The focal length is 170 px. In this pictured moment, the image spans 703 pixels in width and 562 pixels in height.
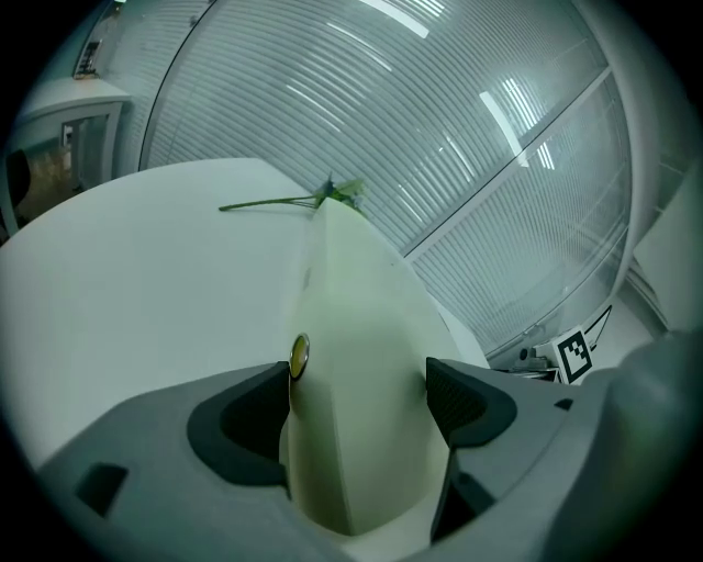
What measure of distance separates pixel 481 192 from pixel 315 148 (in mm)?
502

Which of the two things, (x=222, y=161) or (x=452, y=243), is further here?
(x=452, y=243)

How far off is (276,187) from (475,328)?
39.95 inches

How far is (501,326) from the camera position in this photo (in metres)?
0.742

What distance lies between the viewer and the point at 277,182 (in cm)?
32.4

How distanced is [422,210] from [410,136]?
0.211 meters

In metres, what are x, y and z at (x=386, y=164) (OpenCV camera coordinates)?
(0.086, -0.314, 0.387)

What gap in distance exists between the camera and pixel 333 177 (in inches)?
16.08

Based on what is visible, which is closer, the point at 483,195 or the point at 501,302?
the point at 483,195

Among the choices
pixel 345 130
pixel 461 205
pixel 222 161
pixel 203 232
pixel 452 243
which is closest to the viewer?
pixel 203 232

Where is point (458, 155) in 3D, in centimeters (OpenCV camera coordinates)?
(29.5, -35.5, 35.4)

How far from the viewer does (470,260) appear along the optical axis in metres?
0.533

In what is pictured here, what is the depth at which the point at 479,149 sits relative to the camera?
0.334 meters

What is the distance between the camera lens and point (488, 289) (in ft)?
1.966

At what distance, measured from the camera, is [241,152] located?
34.9 cm

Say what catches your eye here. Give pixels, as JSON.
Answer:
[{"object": "folder", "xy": [354, 308]}]

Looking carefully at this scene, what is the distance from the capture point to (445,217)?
1.517ft

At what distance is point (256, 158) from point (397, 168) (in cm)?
39.6
